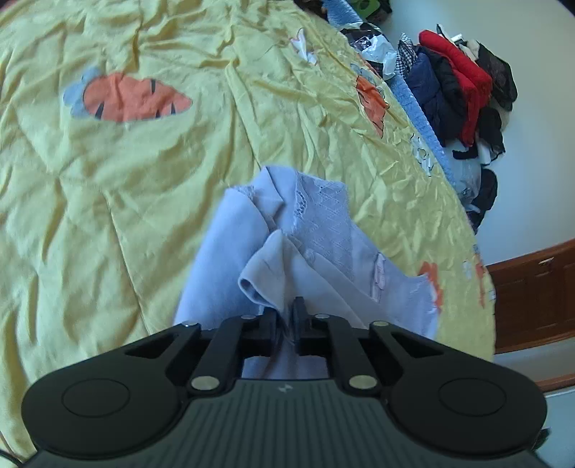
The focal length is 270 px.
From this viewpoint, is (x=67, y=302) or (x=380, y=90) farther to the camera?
(x=380, y=90)

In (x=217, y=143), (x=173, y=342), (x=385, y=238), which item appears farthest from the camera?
(x=385, y=238)

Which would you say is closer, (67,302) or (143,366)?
(143,366)

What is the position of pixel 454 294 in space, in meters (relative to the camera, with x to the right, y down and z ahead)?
(0.326, 0.105, 0.434)

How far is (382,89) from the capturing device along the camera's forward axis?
0.46 metres

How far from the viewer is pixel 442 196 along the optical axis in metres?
0.53

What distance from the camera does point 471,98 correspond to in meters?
1.01

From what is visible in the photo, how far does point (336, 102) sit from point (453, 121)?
126.4 cm

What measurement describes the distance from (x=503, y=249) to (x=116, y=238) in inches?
92.85

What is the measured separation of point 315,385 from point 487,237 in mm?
2282

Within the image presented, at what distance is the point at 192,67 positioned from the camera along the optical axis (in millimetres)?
185

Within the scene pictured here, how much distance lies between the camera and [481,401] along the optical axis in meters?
0.04

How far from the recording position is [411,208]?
0.38 m

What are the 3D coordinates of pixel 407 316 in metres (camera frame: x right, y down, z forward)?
(0.146, 0.091, 0.286)

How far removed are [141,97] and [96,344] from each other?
0.529ft

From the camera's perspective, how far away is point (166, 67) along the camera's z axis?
0.556 ft

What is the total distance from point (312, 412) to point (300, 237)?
154mm

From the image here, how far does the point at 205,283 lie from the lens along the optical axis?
0.14m

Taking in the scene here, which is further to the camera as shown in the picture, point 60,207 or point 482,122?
point 482,122

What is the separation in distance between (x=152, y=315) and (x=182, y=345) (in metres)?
0.07

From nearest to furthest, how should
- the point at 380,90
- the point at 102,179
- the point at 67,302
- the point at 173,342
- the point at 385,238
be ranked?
the point at 173,342 < the point at 67,302 < the point at 102,179 < the point at 385,238 < the point at 380,90

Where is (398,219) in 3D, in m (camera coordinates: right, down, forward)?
(0.152, -0.027, 0.336)

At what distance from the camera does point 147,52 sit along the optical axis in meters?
0.16
